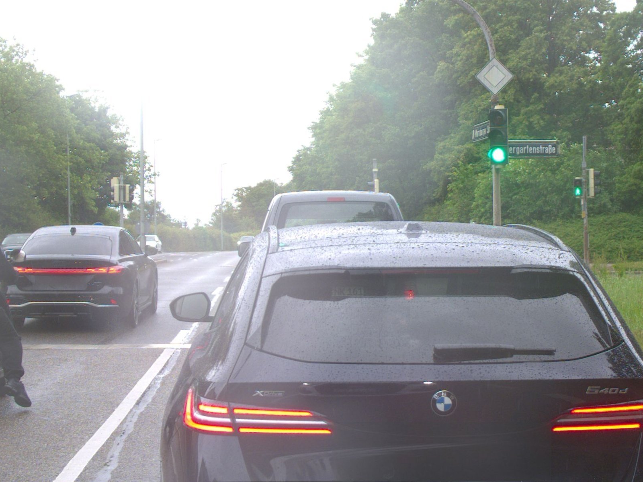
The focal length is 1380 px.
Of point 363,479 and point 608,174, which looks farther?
point 608,174

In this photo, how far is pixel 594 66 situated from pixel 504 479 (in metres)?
55.6

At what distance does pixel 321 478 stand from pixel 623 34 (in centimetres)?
5076

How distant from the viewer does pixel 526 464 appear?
4219 millimetres

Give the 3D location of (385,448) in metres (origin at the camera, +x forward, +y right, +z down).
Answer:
(4.29, 0.20, 0.64)

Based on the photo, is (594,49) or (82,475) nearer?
(82,475)

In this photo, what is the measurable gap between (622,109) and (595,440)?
54.5m

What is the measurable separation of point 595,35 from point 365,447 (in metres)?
56.5

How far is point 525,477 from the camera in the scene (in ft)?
13.9

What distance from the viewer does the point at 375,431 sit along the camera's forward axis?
4281 millimetres

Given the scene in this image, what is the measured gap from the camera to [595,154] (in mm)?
52146

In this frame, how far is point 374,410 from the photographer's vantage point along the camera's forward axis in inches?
168

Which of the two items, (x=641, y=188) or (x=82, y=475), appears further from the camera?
(x=641, y=188)

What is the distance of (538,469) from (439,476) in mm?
305

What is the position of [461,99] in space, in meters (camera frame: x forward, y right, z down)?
(63.65, 6.48, -6.52)

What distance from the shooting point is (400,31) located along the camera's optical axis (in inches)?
2612

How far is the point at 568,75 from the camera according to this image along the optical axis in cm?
5692

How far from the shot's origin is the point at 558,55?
2624 inches

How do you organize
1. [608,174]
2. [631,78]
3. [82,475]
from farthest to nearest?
[631,78] > [608,174] > [82,475]

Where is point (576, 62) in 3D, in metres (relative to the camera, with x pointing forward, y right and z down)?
(64.56, 11.92, -8.30)

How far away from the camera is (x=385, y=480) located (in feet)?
13.9

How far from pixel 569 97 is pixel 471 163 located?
5.07 m

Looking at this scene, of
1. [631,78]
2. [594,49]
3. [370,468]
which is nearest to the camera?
[370,468]
